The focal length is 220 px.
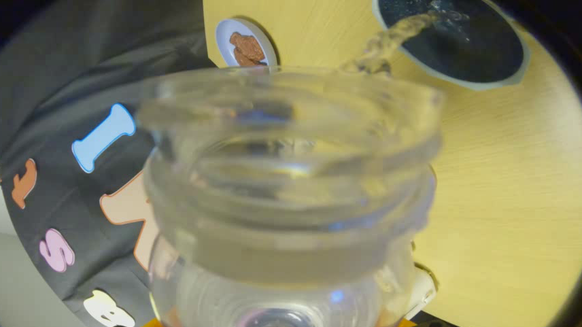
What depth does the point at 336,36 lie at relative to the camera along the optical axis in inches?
9.38

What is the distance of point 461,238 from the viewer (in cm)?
25.5

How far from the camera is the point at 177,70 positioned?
2.179ft

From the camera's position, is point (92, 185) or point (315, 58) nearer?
point (315, 58)

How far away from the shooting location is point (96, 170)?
58.0 centimetres

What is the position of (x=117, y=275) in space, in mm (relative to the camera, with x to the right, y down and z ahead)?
(-638, 437, 526)

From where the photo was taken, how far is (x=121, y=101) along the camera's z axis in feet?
2.033

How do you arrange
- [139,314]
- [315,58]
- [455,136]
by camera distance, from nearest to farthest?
[455,136]
[315,58]
[139,314]

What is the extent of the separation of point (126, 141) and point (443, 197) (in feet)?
2.852

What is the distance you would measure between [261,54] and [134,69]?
25.40 inches

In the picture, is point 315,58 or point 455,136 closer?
point 455,136

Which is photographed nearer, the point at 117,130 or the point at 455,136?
the point at 455,136

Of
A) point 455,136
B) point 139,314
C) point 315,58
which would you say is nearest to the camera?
point 455,136

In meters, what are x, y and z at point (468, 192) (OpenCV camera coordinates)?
(0.223, 0.029, 0.211)

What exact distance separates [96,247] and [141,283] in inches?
9.52

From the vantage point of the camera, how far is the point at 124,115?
621 mm

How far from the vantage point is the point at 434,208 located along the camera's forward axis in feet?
0.941

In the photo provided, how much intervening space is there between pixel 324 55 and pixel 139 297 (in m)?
0.977

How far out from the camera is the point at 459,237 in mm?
258

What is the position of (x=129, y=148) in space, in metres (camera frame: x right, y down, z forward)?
(-0.544, -0.085, 0.618)

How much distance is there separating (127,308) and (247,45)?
1048 mm

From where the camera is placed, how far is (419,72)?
0.187m

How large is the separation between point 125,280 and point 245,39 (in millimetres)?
921
